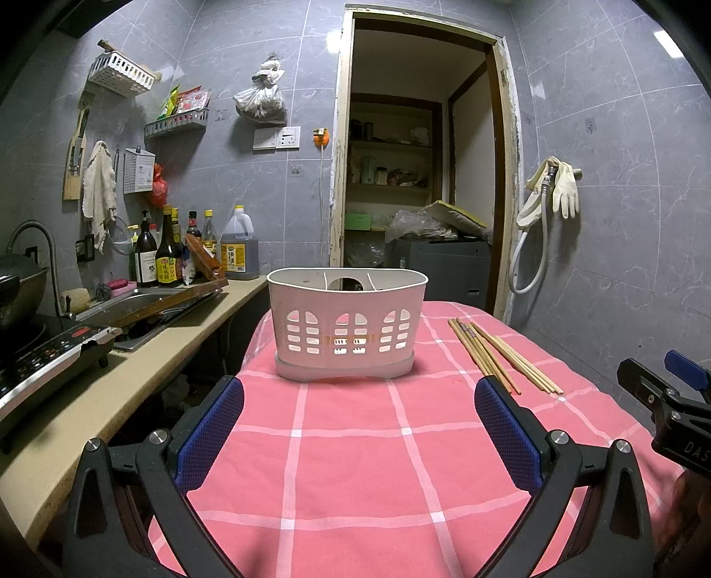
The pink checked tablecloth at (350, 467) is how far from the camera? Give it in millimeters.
The camera is 197 mm from the pink checked tablecloth at (350, 467).

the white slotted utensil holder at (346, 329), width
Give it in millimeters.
About 180 mm, judging by the image.

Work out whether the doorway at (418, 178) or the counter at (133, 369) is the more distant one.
The doorway is the more distant one.

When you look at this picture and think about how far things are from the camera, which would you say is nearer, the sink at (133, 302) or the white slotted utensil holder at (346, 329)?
Closer: the white slotted utensil holder

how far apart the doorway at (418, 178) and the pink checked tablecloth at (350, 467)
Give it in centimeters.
They're about 232 cm apart.

